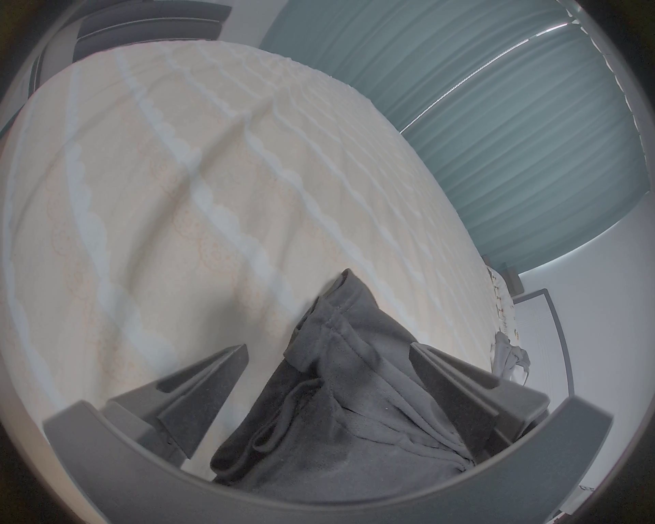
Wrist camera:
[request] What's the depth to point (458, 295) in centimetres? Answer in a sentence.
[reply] Seen from the camera, point (458, 295) lies at a depth of 33.1cm.
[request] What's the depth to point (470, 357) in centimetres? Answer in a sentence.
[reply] Seen from the camera, point (470, 357) lies at a depth of 27.8cm.
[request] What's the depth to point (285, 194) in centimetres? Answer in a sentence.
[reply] Seen from the camera, point (285, 194) lies at a depth of 13.8cm.
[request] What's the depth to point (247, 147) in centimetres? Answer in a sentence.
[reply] Seen from the camera, point (247, 147) lies at a depth of 13.0cm.
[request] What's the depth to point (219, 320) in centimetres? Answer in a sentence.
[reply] Seen from the camera, point (219, 320) lies at a depth of 8.1cm.
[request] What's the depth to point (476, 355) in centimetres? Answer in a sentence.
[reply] Seen from the camera, point (476, 355) lies at a depth of 30.8cm.
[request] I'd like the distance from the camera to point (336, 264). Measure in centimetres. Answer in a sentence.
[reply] The distance between the camera and point (336, 264) comes out to 14.5cm.
